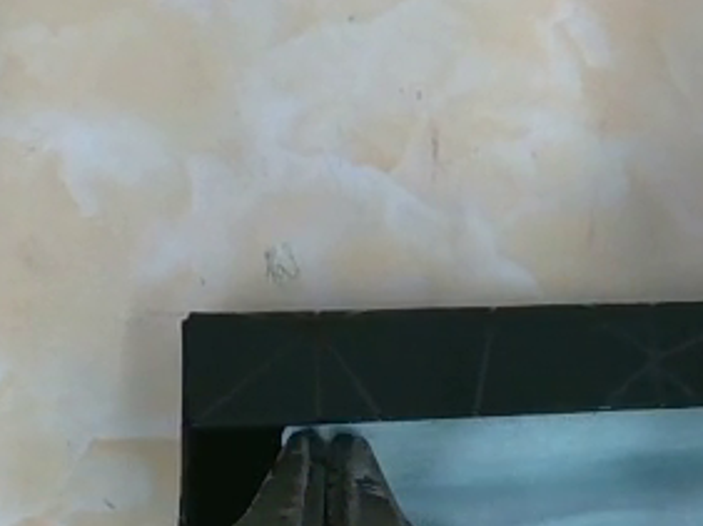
Q1. Could you estimate how far the surface at (100, 322) is from the camera?
A1. Close to 17.0 cm.

Q2. how far apart the surface at (51, 138) and the surface at (624, 233)
A2. Roughly 10.7 cm.

Q3. How far are the surface at (103, 103) and the surface at (100, 322) from each other?
A3. Around 4.0 cm, point to point.

Q4. If I'm looking through this camera, how far away is the surface at (6, 46)?
A4. Depth: 17.8 cm.

